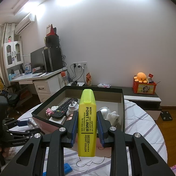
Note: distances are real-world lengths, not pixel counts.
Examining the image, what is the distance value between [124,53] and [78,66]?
2.453 ft

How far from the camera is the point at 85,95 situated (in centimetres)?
13.0

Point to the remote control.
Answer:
(62, 109)

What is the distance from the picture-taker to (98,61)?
4.000ft

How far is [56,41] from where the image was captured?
1.12m

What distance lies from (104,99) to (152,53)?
1.19 meters

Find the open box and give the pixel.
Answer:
(95, 88)

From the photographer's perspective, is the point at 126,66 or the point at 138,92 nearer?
the point at 138,92

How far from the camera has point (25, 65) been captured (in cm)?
171.5

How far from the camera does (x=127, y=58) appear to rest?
1064mm

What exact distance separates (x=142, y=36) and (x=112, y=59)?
637 mm

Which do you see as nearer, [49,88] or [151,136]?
[151,136]

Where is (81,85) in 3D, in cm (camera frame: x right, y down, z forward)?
(-11.0, -4.6, 132.0)

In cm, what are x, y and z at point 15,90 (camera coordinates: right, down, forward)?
(-188.4, 3.0, 157.0)

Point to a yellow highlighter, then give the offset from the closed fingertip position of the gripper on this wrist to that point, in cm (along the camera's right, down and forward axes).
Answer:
[87, 123], offset (0.0, 0.0, -3.0)

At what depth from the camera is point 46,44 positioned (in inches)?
40.50

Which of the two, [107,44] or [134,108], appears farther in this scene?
[107,44]

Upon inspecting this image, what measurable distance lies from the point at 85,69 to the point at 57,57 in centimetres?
50.1

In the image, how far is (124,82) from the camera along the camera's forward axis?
1.22 meters

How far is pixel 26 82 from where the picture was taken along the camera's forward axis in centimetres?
111.6
